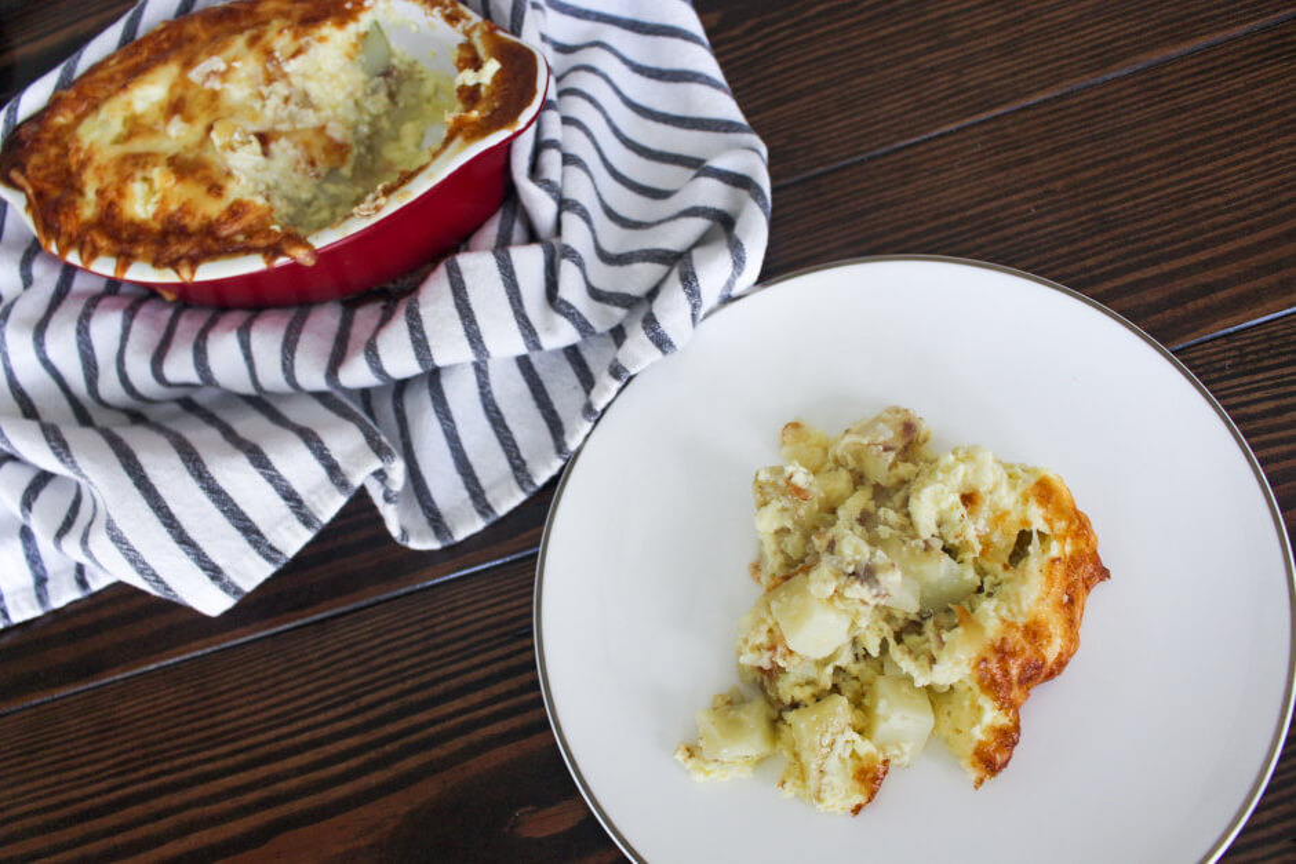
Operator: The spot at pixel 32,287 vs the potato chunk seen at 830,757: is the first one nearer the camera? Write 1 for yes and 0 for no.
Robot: 0
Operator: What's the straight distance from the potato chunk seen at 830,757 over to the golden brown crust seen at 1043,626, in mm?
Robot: 85 mm
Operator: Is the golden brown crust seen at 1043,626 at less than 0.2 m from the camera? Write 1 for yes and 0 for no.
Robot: 0
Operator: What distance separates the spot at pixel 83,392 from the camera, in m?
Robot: 0.542 m
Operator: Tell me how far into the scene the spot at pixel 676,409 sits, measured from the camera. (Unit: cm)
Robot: 49.5 cm
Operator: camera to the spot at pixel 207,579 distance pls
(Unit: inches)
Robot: 19.3 in
